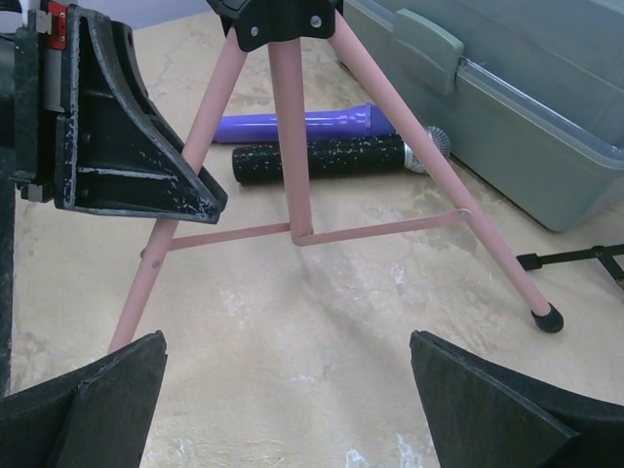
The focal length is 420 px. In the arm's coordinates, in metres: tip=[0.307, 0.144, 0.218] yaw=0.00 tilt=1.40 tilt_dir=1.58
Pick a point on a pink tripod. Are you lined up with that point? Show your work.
Pink tripod: pixel (285, 49)
Going straight down, the gripper lands at: (309, 463)
Offset right in the image ≈ 0.001 m
Offset up in the image ≈ 0.169 m
Image right, in the arm's axes = (cos(yaw), sin(yaw)) = (cos(0.00), sin(0.00)) = (1.000, 0.000)
Image up, in the arm's axes = (-sin(yaw), cos(yaw)) = (0.000, 1.000)
Move = offset right * image right + offset up * image up = 0.001 * (1.000, 0.000) + 0.169 * (0.000, 1.000) = (0.001, 0.169) m
New position = tip + move = (0.307, 0.144) + (0.001, 0.169) = (0.308, 0.313) m
Distance to move = sqrt(0.001^2 + 0.169^2) = 0.169 m
Lined up (within 0.02 m)? 0.169 >= 0.02, so no
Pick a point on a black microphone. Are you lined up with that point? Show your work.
Black microphone: pixel (368, 155)
Going straight down, the gripper lands at: (309, 463)
Offset right in the image ≈ 0.075 m
Offset up in the image ≈ 0.287 m
Image right, in the arm's axes = (cos(yaw), sin(yaw)) = (cos(0.00), sin(0.00)) = (1.000, 0.000)
Image up, in the arm's axes = (-sin(yaw), cos(yaw)) = (0.000, 1.000)
Move = offset right * image right + offset up * image up = 0.075 * (1.000, 0.000) + 0.287 * (0.000, 1.000) = (0.075, 0.287) m
New position = tip + move = (0.307, 0.144) + (0.075, 0.287) = (0.382, 0.431) m
Distance to move = sqrt(0.075^2 + 0.287^2) = 0.297 m
Lined up (within 0.02 m)? 0.297 >= 0.02, so no
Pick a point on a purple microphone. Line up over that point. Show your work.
Purple microphone: pixel (357, 122)
Going straight down, the gripper lands at: (309, 463)
Offset right in the image ≈ 0.068 m
Offset up in the image ≈ 0.335 m
Image right, in the arm's axes = (cos(yaw), sin(yaw)) = (cos(0.00), sin(0.00)) = (1.000, 0.000)
Image up, in the arm's axes = (-sin(yaw), cos(yaw)) = (0.000, 1.000)
Move = offset right * image right + offset up * image up = 0.068 * (1.000, 0.000) + 0.335 * (0.000, 1.000) = (0.068, 0.335) m
New position = tip + move = (0.307, 0.144) + (0.068, 0.335) = (0.375, 0.479) m
Distance to move = sqrt(0.068^2 + 0.335^2) = 0.342 m
Lined up already (within 0.02 m)? 0.342 >= 0.02, so no
